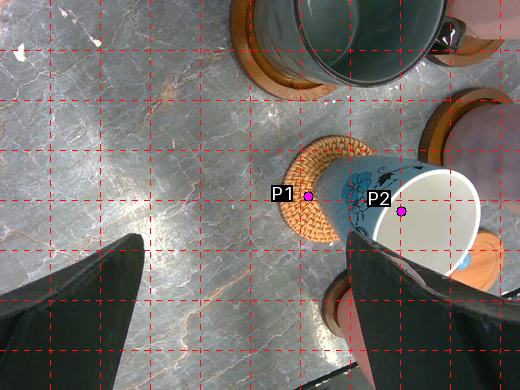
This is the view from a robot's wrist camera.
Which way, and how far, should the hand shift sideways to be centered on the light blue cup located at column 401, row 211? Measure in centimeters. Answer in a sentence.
Taken left-right from the claw, the light blue cup located at column 401, row 211 is located 11.3 cm to the right.

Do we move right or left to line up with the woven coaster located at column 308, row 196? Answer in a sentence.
In the photo, the woven coaster located at column 308, row 196 is found to the right of the gripper.

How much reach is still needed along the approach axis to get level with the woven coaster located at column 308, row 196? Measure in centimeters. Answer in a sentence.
The forward distance from the fingertips along the gripper's pointing direction to the woven coaster located at column 308, row 196 is 11.5 cm.

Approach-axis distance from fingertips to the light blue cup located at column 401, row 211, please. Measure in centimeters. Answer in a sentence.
The forward distance from the fingertips along the gripper's pointing direction to the light blue cup located at column 401, row 211 is 7.0 cm.

